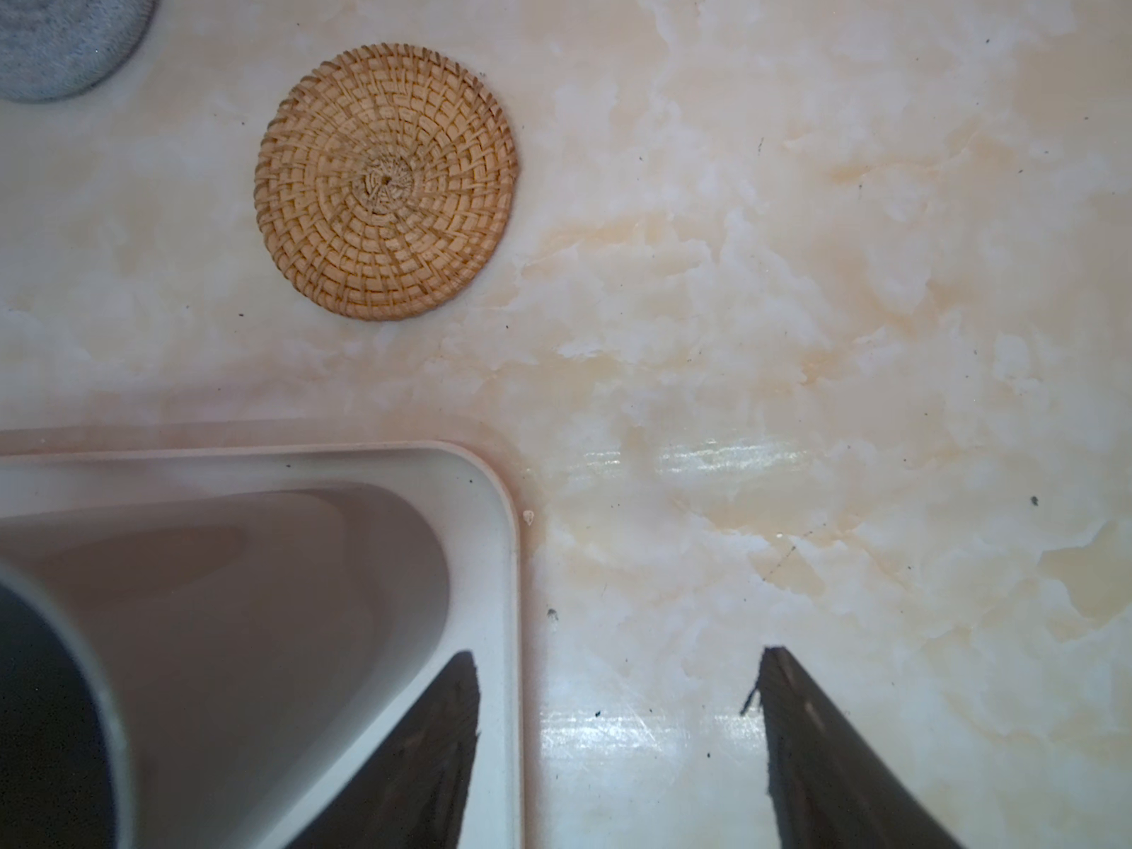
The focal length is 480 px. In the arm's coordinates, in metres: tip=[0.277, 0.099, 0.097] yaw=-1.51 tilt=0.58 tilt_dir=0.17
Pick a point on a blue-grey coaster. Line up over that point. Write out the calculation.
Blue-grey coaster: pixel (56, 30)
Where the gripper would land: (627, 573)
Gap right in the picture ≈ -0.243 m
Gap up in the picture ≈ 0.209 m
Picture right, in the arm's axes = (cos(yaw), sin(yaw)) = (cos(-1.51), sin(-1.51)) = (0.061, -0.998)
Picture up, in the arm's axes = (-sin(yaw), cos(yaw)) = (0.998, 0.061)
Move = gap right × picture right + gap up × picture up = -0.243 × (0.061, -0.998) + 0.209 × (0.998, 0.061) = (0.194, 0.255) m
Target = tip + move = (0.277, 0.099) + (0.194, 0.255) = (0.471, 0.354) m
Length of the move = √(0.194² + 0.255²) = 0.320 m
Lined up before the move (within 0.02 m)? 0.320 ≥ 0.02, so no
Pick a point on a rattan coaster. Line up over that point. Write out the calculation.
Rattan coaster: pixel (387, 157)
Where the gripper would land: (627, 573)
Gap right in the picture ≈ -0.097 m
Gap up in the picture ≈ 0.153 m
Picture right, in the arm's axes = (cos(yaw), sin(yaw)) = (cos(-1.51), sin(-1.51)) = (0.061, -0.998)
Picture up, in the arm's axes = (-sin(yaw), cos(yaw)) = (0.998, 0.061)
Move = gap right × picture right + gap up × picture up = -0.097 × (0.061, -0.998) + 0.153 × (0.998, 0.061) = (0.147, 0.106) m
Target = tip + move = (0.277, 0.099) + (0.147, 0.106) = (0.424, 0.205) m
Length of the move = √(0.147² + 0.106²) = 0.181 m
Lined up before the move (within 0.02 m)? 0.181 ≥ 0.02, so no
